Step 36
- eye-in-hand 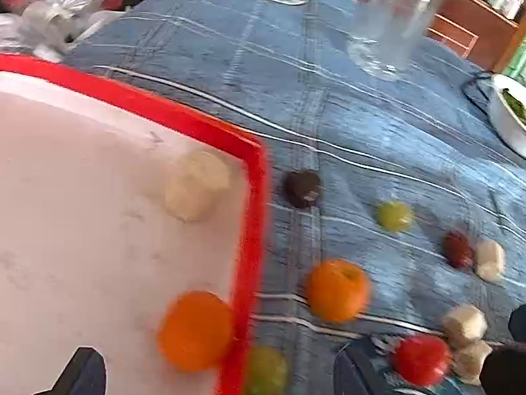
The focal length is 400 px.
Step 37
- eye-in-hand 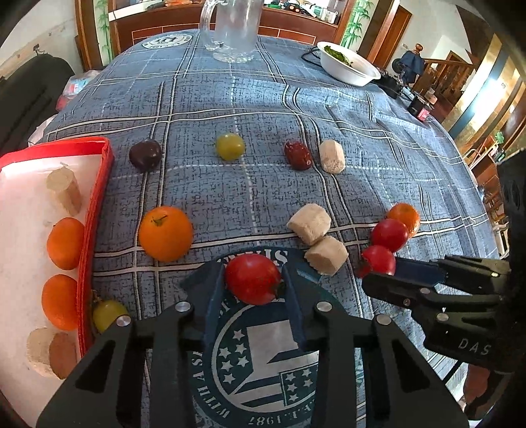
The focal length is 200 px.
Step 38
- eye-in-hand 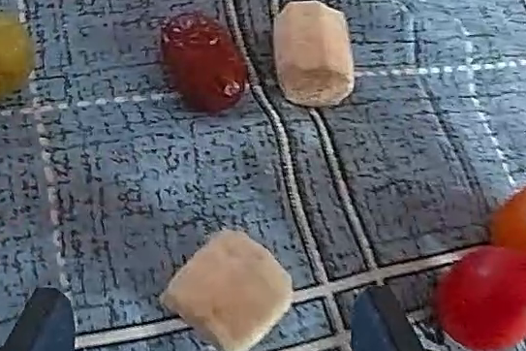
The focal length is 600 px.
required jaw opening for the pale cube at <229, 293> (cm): 2.6
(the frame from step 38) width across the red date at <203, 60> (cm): 2.2
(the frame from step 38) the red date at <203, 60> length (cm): 3.3
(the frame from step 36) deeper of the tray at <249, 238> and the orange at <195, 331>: tray
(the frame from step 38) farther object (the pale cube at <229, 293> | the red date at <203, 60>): red date
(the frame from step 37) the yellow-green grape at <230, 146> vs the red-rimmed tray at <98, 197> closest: red-rimmed tray
